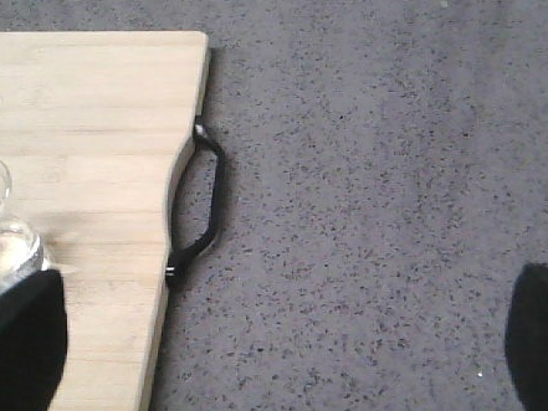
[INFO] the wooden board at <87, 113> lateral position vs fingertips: left 5 in
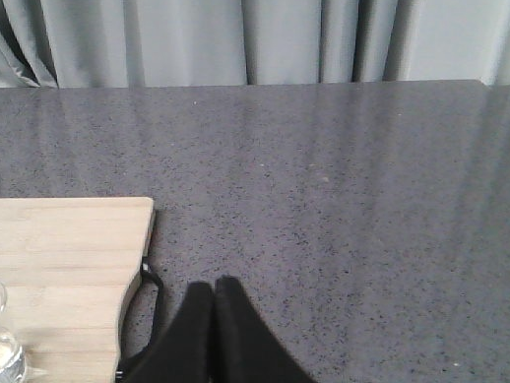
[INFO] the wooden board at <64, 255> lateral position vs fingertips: left 5 in
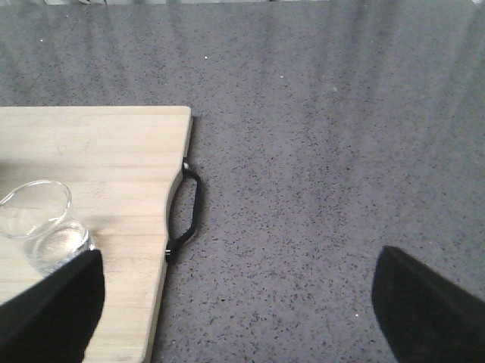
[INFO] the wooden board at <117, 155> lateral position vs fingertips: left 5 in
